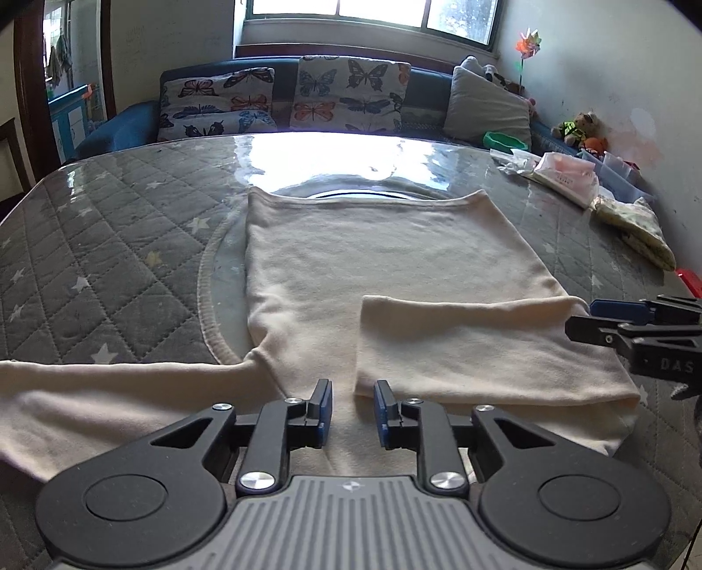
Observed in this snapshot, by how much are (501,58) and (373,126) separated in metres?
1.646

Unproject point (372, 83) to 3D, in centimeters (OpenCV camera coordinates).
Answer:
(10.0, -120.1, 144.4)

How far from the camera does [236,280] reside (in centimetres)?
24.2

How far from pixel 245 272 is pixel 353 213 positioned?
131 millimetres

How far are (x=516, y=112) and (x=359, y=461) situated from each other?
2206 mm

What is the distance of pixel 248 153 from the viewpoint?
0.416m

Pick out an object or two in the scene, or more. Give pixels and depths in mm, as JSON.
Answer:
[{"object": "quilted grey table cover", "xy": [110, 246], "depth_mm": 254}, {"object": "green bowl", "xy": [505, 141], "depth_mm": 1532}]

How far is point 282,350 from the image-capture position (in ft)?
0.613

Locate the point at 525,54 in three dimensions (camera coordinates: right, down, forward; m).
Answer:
(1.178, -1.735, 1.481)

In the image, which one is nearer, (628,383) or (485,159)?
(628,383)

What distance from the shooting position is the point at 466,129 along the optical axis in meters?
1.615

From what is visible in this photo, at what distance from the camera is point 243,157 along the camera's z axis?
0.406 metres

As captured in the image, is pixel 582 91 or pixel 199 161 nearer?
pixel 199 161

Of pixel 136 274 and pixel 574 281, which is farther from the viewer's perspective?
pixel 574 281

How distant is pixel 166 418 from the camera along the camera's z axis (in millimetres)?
153

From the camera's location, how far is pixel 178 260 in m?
0.250

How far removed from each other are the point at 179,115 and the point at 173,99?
154mm

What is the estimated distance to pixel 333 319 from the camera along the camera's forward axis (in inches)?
8.87
